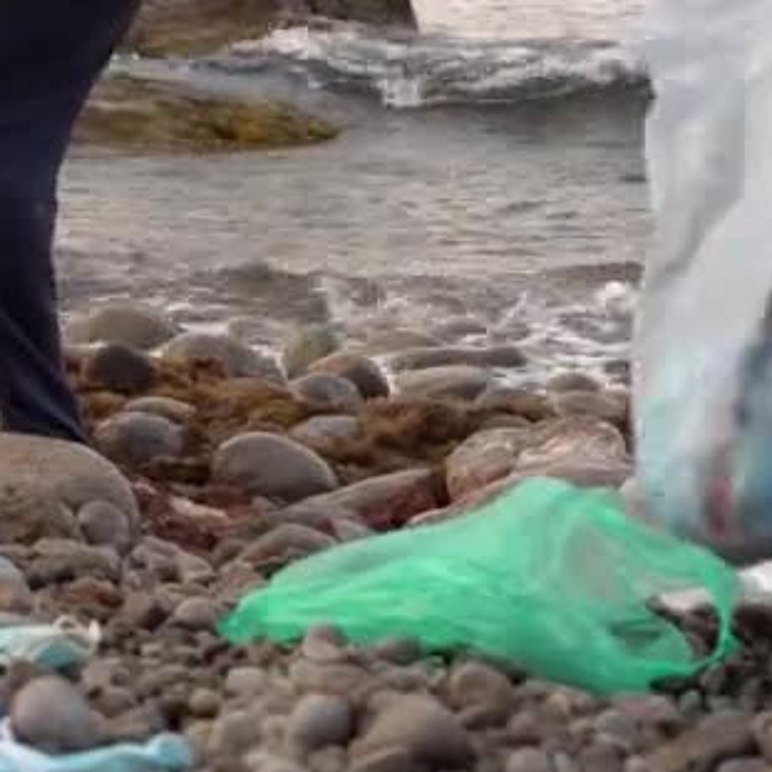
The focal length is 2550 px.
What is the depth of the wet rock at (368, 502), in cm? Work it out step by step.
Edge pixels: (311, 503), (440, 473)
Physical size ≈ 28.2 cm
Size in pixels = √((440 - 311)² + (503 - 473)²) = 132 px
Depth = focal length × physical size / size in pixels = 2550 × 28.2 / 132 = 544.8 cm
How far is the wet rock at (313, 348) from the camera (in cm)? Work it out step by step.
Edge pixels: (281, 366), (334, 330)
Physical size ≈ 20.2 cm
Size in pixels = √((334 - 281)² + (366 - 330)²) = 64 px
Depth = focal length × physical size / size in pixels = 2550 × 20.2 / 64 = 804.8 cm
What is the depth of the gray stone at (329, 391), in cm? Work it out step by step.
Edge pixels: (289, 389), (360, 393)
Physical size ≈ 19.4 cm
Size in pixels = √((360 - 289)² + (393 - 389)²) = 71 px
Depth = focal length × physical size / size in pixels = 2550 × 19.4 / 71 = 696.8 cm
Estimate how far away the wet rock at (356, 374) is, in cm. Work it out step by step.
Edge pixels: (316, 360), (387, 396)
Physical size ≈ 22.9 cm
Size in pixels = √((387 - 316)² + (396 - 360)²) = 80 px
Depth = focal length × physical size / size in pixels = 2550 × 22.9 / 80 = 729.9 cm
